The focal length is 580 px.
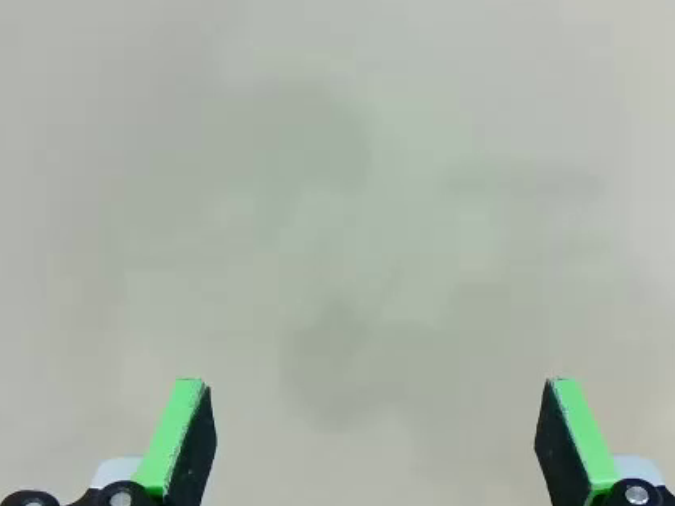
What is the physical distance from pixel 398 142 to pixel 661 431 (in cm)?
21.5

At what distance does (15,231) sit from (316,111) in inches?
6.06

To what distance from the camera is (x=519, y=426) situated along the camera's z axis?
0.885 ft

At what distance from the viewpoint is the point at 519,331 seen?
0.274 metres

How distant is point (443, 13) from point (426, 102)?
0.053 metres

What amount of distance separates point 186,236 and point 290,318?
0.196 ft

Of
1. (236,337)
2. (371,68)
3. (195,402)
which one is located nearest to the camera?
(195,402)

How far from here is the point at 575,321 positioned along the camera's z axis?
0.279 m

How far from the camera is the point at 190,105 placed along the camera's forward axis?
0.262m

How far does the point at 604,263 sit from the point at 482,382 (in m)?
0.092

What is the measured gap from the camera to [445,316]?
270 millimetres

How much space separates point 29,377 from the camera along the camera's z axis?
0.788 ft

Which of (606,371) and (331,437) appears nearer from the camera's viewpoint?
(331,437)

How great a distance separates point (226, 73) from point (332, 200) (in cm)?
7.9

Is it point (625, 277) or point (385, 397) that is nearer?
point (385, 397)

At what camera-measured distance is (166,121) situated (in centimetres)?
26.0

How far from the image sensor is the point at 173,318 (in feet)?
0.828

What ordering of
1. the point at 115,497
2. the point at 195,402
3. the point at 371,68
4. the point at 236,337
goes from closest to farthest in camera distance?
the point at 115,497
the point at 195,402
the point at 236,337
the point at 371,68

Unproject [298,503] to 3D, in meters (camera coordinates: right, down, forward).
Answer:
(-0.018, 0.115, 0.252)

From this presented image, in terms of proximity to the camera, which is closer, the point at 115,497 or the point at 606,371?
the point at 115,497

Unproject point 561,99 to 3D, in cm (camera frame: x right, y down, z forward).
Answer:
(12.0, -8.2, 29.1)

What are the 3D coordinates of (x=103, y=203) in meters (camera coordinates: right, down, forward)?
(-0.107, -0.022, 0.253)

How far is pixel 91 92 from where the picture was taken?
25.6 centimetres
